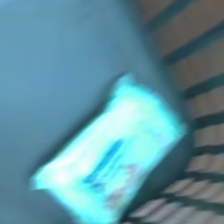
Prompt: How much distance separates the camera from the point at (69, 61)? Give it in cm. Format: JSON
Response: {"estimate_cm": 40.1}

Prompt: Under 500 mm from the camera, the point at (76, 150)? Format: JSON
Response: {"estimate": true}

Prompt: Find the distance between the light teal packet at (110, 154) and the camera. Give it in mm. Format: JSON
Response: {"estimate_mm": 374}

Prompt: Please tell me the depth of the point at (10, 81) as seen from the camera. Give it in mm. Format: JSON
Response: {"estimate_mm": 382}

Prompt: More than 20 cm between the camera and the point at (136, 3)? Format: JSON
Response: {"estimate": true}

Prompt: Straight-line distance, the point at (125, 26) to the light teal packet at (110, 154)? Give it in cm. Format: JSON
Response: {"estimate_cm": 12.5}

